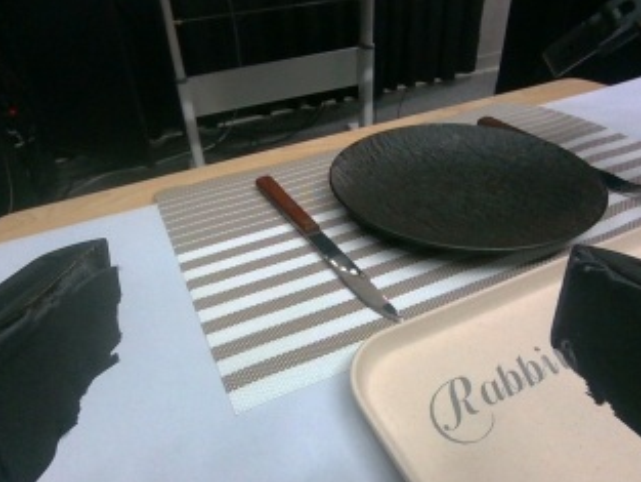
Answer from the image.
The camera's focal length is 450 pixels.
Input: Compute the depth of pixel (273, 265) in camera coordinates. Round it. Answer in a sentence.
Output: The distance from the camera to pixel (273, 265) is 32 cm.
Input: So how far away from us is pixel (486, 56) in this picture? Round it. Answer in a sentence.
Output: From the lens, pixel (486, 56) is about 269 cm away.
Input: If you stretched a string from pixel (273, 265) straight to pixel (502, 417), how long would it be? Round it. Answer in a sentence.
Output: The vector from pixel (273, 265) to pixel (502, 417) has a length of 17 cm.
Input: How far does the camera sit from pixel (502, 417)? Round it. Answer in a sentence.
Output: In this image, the depth of pixel (502, 417) is roughly 21 cm.
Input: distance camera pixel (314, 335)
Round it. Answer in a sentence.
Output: Pixel (314, 335) appears at a camera distance of 26 cm.
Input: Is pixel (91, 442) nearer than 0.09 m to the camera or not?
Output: no
